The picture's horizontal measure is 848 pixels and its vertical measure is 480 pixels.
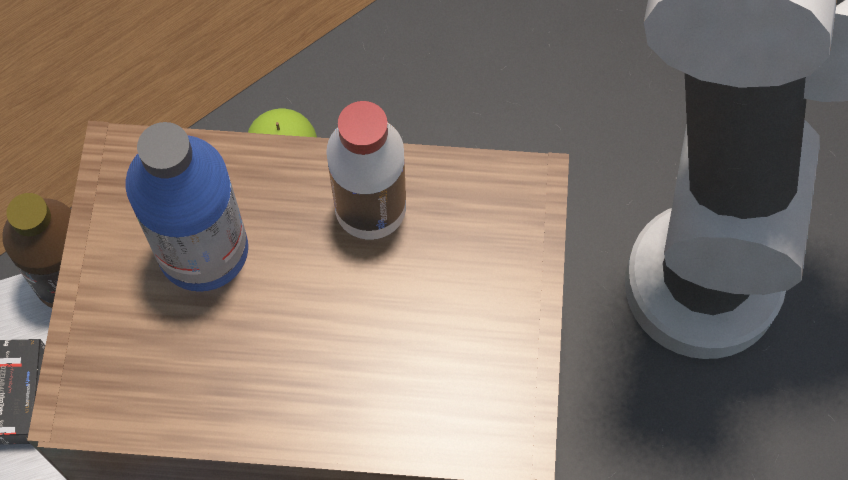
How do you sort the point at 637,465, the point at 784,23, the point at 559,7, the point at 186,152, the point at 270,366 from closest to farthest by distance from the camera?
the point at 784,23, the point at 186,152, the point at 270,366, the point at 637,465, the point at 559,7

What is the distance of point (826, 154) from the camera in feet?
4.08

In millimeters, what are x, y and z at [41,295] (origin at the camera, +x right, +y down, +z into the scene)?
(-309, 45, 1166)

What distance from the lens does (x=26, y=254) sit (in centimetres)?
109.7

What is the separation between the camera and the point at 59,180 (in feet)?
7.33

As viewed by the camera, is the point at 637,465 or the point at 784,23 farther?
the point at 637,465

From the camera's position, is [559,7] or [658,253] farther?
[559,7]

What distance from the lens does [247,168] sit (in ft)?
3.27

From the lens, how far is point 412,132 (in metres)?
1.25

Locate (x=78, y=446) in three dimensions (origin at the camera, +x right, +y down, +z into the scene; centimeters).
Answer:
(-22.0, 13.2, 92.2)

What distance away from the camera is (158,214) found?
858mm

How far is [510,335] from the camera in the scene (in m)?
0.95

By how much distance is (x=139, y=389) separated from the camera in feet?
3.07

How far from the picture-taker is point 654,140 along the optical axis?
4.103 ft

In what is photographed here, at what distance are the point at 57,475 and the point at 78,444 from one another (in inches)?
9.14

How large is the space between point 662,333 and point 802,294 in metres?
0.13

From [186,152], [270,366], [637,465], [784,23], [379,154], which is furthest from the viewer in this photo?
[637,465]

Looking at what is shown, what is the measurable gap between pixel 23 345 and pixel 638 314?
1.619 feet

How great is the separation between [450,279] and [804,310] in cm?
37.3

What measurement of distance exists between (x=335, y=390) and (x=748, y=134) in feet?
1.01

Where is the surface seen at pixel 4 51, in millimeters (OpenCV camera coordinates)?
(-675, -303, 2325)

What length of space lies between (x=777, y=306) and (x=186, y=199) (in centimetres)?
52.5

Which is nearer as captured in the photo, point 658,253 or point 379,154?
point 379,154
